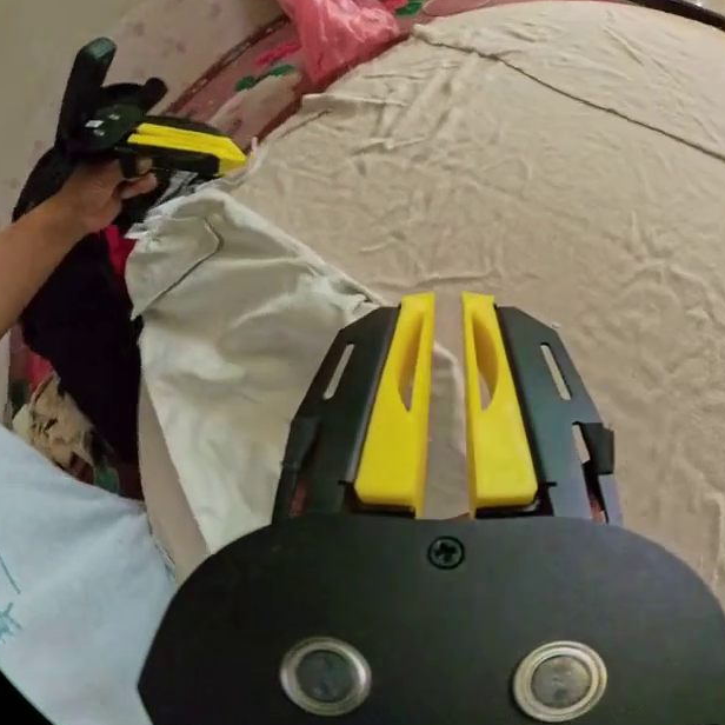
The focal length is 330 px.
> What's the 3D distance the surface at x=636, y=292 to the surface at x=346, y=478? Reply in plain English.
Between the surface at x=636, y=292 and the surface at x=346, y=478, the distance is 0.266 metres.
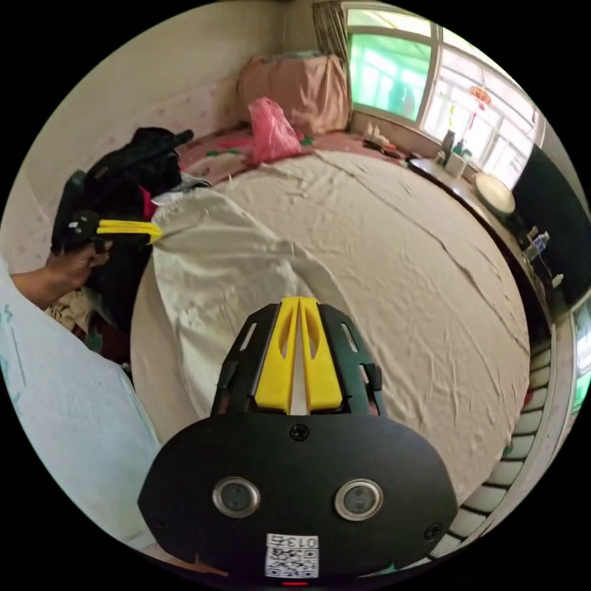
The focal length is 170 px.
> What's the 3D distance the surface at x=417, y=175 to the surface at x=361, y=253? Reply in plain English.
Between the surface at x=417, y=175 and the surface at x=361, y=253, the distance is 0.706 metres.
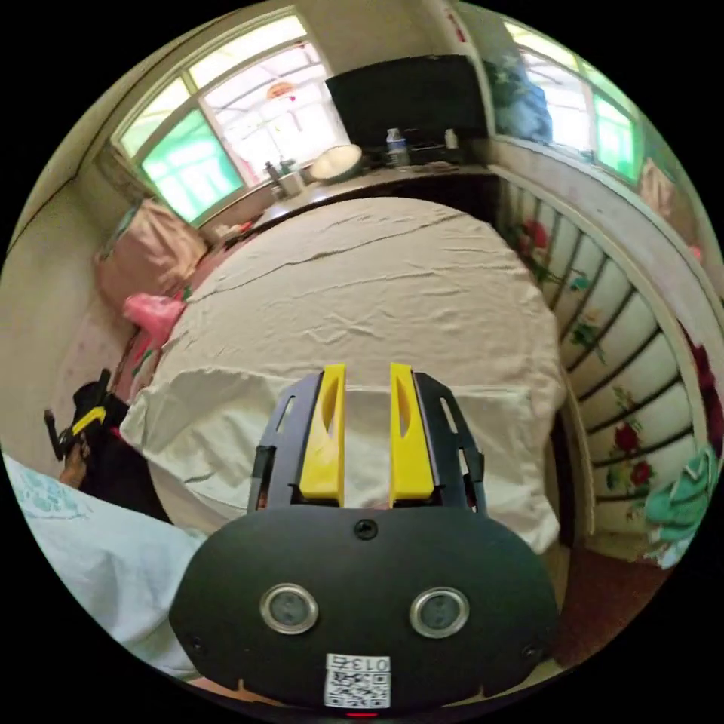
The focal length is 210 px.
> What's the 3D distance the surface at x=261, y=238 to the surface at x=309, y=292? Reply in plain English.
Between the surface at x=261, y=238 and the surface at x=309, y=292, the distance is 0.598 metres.
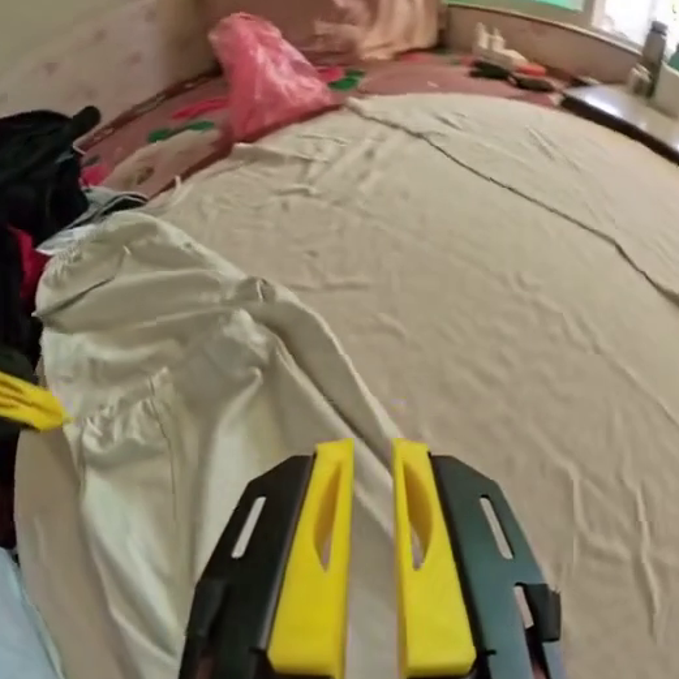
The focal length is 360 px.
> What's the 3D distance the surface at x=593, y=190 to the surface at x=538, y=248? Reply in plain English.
Between the surface at x=593, y=190 and the surface at x=538, y=248, the distance is 0.217 metres.
